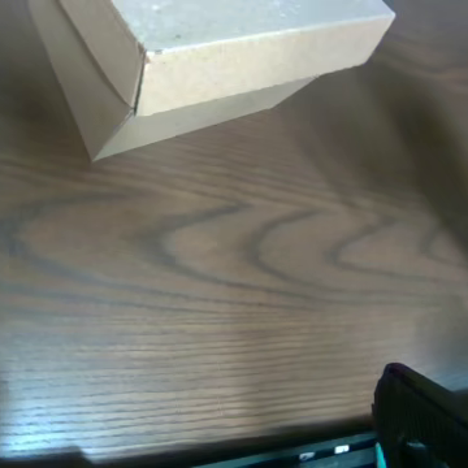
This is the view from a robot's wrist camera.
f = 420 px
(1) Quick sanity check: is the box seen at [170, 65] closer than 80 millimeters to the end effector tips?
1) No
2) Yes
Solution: 1)
